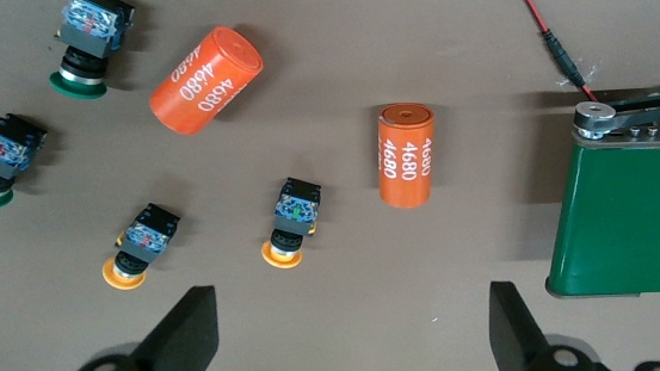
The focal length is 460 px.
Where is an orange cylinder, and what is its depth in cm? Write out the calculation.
Location: (223, 62)
Edges: (163, 124), (246, 41)
Apparent span = √((246 − 163)² + (124 − 41)²) = 117 px
Actual span ≈ 9.0 cm
Distance = focal length × actual span / apparent span = 460 × 9.0 / 117 = 35.4 cm
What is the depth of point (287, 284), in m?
0.485
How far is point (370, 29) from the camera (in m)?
0.372
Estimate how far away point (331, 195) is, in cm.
44.0
